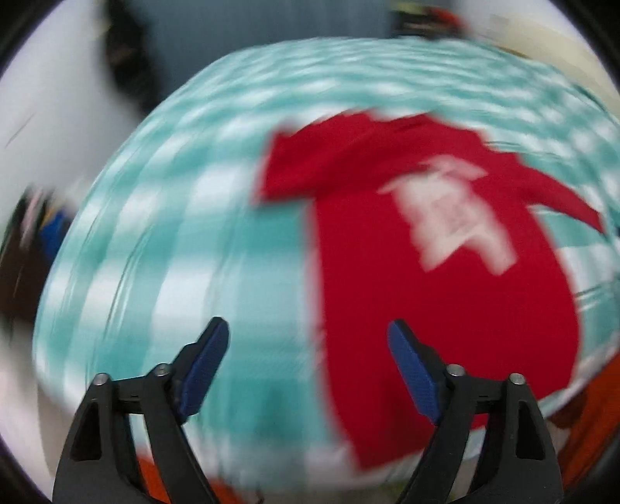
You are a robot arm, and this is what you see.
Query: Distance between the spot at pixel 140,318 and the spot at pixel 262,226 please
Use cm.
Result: ~18.3 cm.
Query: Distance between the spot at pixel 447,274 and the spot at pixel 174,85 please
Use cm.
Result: ~275.9 cm.
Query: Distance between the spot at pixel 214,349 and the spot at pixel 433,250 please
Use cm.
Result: ~21.2 cm.
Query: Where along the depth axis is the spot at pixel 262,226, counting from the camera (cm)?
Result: ~26.4 cm.
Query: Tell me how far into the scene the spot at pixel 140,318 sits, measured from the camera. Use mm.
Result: ~222 mm.
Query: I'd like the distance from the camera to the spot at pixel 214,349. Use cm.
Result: ~9.0 cm.
